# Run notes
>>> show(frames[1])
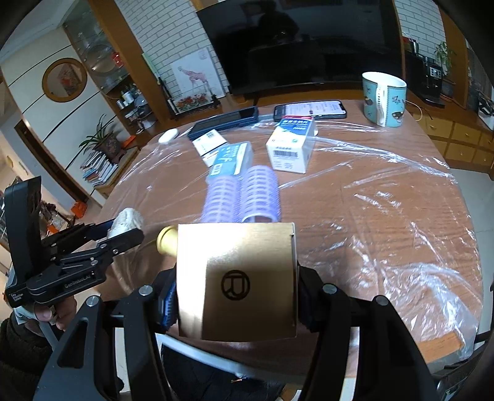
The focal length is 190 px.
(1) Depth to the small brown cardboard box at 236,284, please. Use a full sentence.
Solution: The small brown cardboard box at 236,284 appears at a camera distance of 9 cm.
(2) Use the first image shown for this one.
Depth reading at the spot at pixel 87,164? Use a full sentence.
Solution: Measured from the camera, the spot at pixel 87,164 is 124 cm away.
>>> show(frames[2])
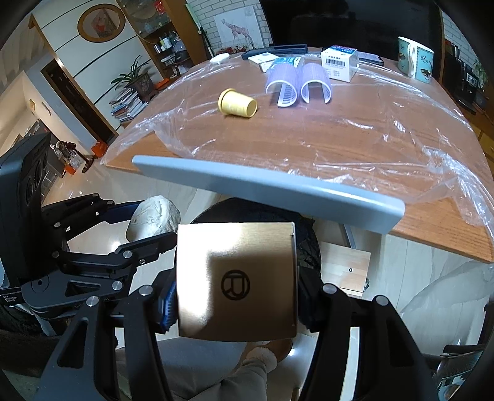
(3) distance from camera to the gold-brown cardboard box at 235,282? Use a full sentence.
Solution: The range from the camera to the gold-brown cardboard box at 235,282 is 9 cm.
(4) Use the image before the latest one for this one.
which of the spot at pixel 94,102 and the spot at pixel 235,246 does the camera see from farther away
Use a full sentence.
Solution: Measured from the camera, the farther of the spot at pixel 94,102 and the spot at pixel 235,246 is the spot at pixel 94,102.
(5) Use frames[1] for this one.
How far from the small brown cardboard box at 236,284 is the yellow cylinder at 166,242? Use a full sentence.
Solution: The yellow cylinder at 166,242 and the small brown cardboard box at 236,284 are 15 cm apart.
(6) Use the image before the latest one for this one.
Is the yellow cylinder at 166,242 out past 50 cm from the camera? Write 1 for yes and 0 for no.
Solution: 0
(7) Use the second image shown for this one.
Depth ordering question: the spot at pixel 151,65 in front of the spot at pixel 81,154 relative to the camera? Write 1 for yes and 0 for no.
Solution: 1
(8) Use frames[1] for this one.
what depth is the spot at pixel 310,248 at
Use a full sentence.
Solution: The distance between the lens and the spot at pixel 310,248 is 18 cm.
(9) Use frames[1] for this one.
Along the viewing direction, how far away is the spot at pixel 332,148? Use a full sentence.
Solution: The distance from the camera to the spot at pixel 332,148 is 25 cm.
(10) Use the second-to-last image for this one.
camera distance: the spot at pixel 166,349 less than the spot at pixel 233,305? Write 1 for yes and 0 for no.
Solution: 0
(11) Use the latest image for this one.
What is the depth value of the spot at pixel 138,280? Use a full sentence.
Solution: Relative to the camera, the spot at pixel 138,280 sits at a depth of 108 cm.
